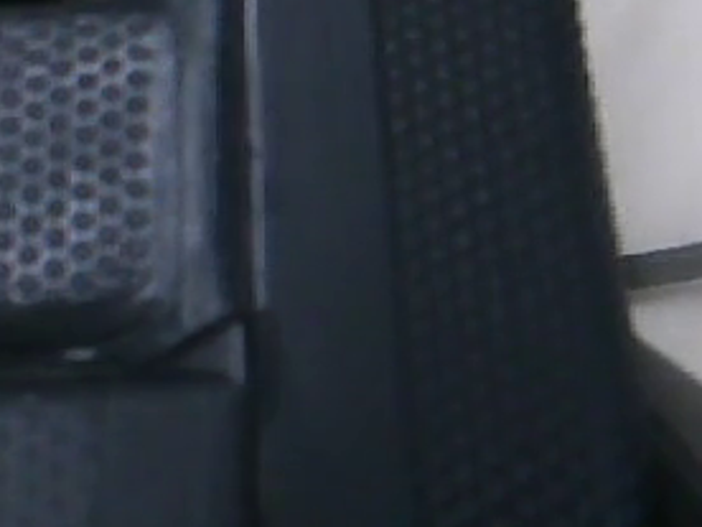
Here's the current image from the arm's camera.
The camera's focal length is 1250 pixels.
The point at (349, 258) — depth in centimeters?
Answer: 9.7 centimeters
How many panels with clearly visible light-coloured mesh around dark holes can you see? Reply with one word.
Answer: One
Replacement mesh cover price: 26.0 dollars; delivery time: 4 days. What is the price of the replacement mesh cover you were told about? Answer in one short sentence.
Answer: The replacement mesh cover costs 26.0 dollars.
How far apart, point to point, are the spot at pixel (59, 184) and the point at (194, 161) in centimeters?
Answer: 1.1 centimeters
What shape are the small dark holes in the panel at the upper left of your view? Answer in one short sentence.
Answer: The small dark holes are round.
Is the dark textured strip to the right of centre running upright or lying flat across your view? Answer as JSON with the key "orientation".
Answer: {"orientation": "upright"}
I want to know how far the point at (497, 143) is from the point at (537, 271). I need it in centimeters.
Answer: 1.1 centimeters
